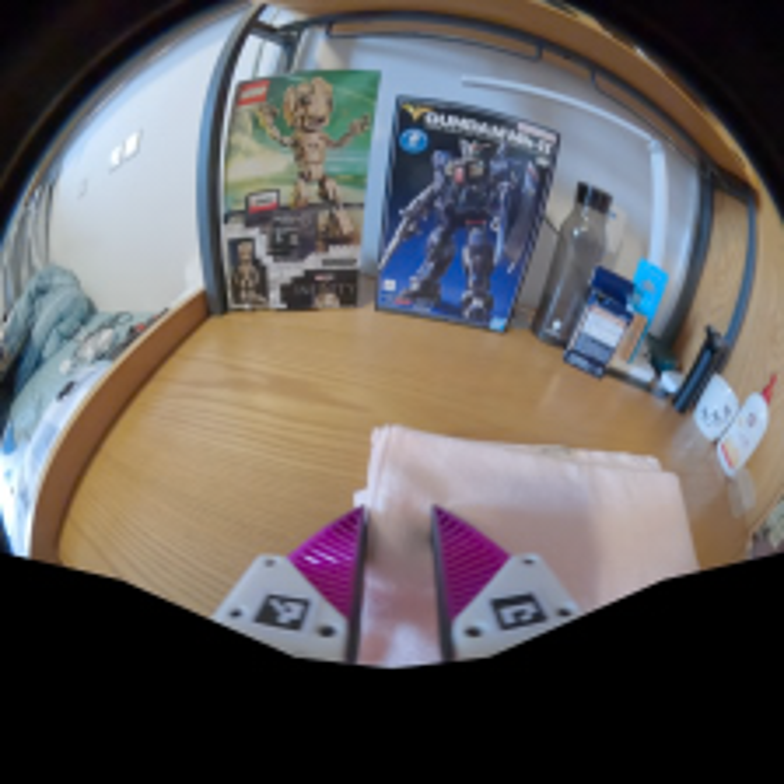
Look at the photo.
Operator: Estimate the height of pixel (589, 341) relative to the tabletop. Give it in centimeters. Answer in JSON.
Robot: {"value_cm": 4.8}
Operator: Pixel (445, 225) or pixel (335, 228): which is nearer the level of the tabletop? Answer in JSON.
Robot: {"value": "pixel (335, 228)"}
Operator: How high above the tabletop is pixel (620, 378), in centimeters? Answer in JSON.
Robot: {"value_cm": 0.0}
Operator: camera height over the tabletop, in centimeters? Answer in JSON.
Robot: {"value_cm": 20.0}
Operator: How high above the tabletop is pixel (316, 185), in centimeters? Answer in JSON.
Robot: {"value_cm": 17.7}
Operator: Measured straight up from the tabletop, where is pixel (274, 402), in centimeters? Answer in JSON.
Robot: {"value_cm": 0.0}
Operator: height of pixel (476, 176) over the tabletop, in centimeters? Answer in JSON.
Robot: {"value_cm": 21.1}
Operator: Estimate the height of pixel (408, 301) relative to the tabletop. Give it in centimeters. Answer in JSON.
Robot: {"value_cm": 2.5}
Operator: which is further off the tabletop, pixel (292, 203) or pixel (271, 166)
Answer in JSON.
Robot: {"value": "pixel (271, 166)"}
